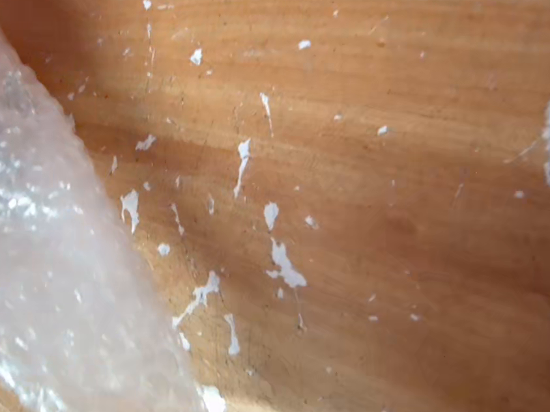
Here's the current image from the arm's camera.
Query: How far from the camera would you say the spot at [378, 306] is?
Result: 15.9 centimeters
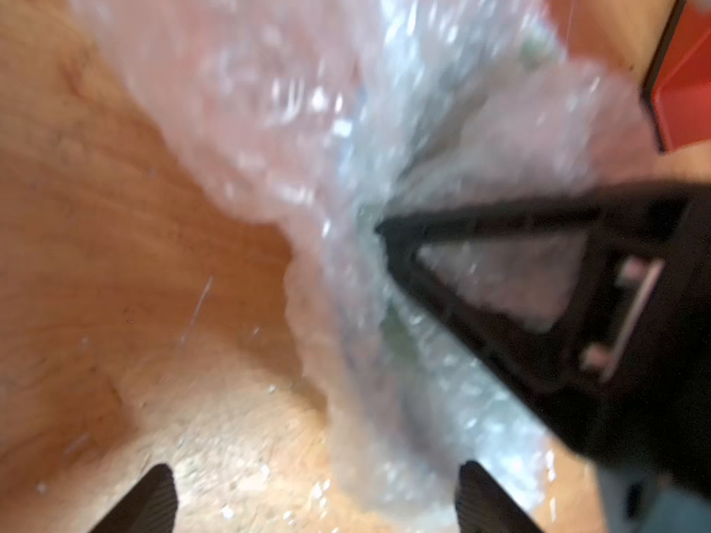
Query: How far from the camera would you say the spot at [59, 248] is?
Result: 8.6 centimeters
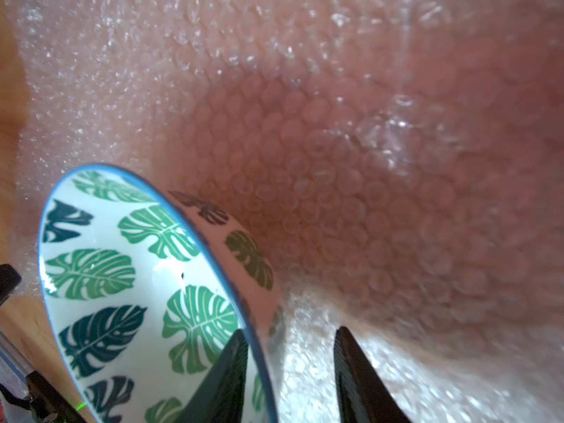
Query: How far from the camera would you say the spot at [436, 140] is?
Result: 7.9 centimeters
